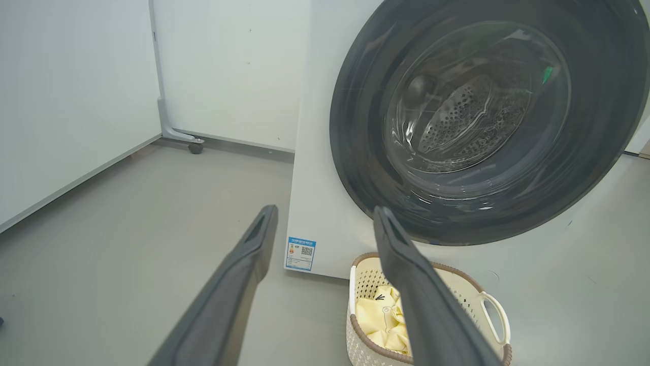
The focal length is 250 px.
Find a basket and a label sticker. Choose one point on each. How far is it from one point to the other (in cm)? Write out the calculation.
Basket: pixel (362, 287), depth ≈ 60.5 cm
Label sticker: pixel (301, 247), depth ≈ 59.4 cm
Difference across the image ≈ 17.8 cm
Depth difference = 60.5 - 59.4 = 1.1 cm
Total distance = sqrt(difference across the image^2 + depth difference^2) = sqrt(17.8^2 + 1.1^2) = 17.8 cm
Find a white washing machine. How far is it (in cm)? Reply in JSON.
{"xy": [475, 97], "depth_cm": 44.6}
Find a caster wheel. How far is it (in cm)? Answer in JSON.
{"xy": [195, 148], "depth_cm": 112.9}
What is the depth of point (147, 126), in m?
1.011
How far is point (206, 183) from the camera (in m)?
0.948
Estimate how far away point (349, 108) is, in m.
0.403
